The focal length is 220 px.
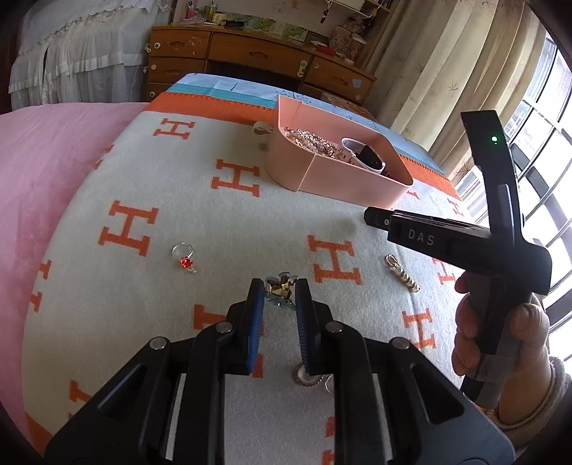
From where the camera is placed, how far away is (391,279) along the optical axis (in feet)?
0.628

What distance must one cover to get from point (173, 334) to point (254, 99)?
370mm

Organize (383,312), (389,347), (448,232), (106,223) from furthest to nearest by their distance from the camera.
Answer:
(383,312)
(106,223)
(448,232)
(389,347)

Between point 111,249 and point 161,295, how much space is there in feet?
0.184

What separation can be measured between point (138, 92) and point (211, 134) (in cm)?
124.1

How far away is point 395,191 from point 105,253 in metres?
0.286

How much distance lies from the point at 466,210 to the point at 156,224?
0.585m

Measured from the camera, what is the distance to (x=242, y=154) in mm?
236

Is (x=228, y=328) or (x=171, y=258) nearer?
(x=228, y=328)

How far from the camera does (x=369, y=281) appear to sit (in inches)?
7.17

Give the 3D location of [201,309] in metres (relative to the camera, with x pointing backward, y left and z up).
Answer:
(-0.129, 0.052, -0.056)

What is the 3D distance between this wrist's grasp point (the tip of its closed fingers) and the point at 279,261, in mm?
39

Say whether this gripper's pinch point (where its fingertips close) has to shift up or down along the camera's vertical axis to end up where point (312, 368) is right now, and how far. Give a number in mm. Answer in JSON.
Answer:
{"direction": "down", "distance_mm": 19}

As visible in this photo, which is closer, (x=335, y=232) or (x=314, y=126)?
(x=335, y=232)

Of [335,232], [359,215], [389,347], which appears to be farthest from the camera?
[359,215]

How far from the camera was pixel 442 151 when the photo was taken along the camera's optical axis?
0.510 meters

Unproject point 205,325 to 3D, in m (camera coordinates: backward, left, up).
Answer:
(-0.124, 0.048, -0.064)

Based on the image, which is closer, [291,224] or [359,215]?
[291,224]

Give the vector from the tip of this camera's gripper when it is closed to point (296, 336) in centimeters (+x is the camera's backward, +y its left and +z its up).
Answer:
(-0.6, -1.1, -4.2)

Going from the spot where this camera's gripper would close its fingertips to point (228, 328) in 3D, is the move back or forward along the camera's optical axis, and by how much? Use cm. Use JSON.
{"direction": "back", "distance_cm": 5.2}

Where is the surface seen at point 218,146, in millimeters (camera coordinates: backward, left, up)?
(-233, 71, 88)

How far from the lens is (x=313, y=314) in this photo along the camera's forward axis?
0.298 feet

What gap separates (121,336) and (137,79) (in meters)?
1.384

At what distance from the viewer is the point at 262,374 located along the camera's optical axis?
0.378 ft

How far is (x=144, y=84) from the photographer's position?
0.908 metres

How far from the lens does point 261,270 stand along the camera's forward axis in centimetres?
16.1

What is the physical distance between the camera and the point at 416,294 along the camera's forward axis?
189mm
